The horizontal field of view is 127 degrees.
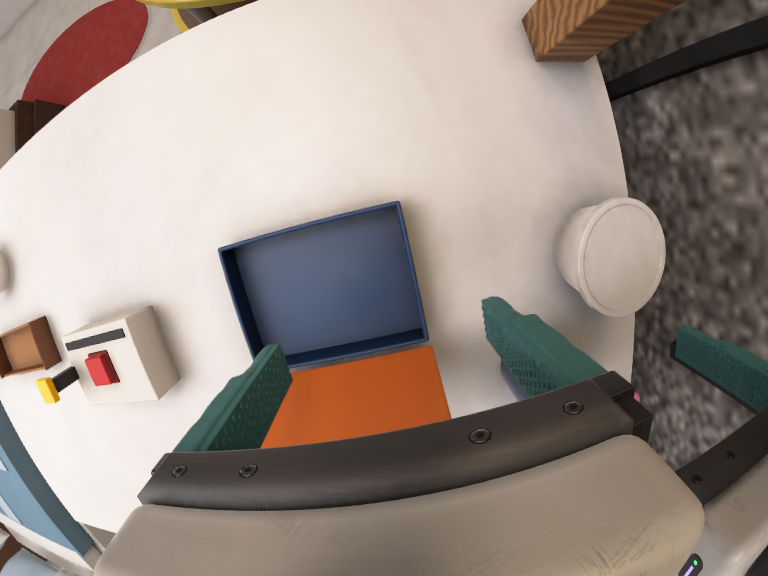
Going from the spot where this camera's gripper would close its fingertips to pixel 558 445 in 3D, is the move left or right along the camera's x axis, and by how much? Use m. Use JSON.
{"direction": "right", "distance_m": 0.032}

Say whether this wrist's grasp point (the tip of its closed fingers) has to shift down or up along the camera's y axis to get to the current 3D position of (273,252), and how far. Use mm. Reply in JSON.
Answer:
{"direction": "up", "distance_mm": 61}

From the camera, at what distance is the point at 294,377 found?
0.286m

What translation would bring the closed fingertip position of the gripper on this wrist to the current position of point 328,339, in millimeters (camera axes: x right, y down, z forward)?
(-51, 19, 134)

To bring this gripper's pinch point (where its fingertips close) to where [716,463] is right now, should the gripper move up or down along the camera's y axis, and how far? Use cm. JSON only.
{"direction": "down", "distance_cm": 3.5}

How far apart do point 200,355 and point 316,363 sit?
139 millimetres

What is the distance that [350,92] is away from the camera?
269mm

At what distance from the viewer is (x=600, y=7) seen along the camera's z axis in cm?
14.4

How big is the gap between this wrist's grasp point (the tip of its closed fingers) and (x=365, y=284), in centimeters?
12.7

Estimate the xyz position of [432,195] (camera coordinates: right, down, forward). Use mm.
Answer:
(42, -80, 291)

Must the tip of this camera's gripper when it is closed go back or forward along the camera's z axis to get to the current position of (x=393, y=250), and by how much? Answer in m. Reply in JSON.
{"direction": "forward", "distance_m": 0.115}

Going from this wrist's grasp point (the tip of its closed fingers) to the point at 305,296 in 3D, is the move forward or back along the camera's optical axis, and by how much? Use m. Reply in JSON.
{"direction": "forward", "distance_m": 0.124}

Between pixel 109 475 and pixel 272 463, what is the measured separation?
23.63 inches

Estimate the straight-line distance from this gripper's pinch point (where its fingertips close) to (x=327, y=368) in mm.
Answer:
121

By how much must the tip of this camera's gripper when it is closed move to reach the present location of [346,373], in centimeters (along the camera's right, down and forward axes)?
(-3.1, 4.1, 9.5)

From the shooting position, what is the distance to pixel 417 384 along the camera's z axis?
254 millimetres

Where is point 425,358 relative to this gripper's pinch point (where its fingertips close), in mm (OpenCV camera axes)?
(34, 28, 91)

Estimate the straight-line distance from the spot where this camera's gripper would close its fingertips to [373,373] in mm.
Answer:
98

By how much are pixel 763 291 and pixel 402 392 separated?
1.074 ft

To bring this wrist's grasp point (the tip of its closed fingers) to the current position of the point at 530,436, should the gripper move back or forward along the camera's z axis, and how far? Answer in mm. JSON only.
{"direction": "back", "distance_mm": 125}
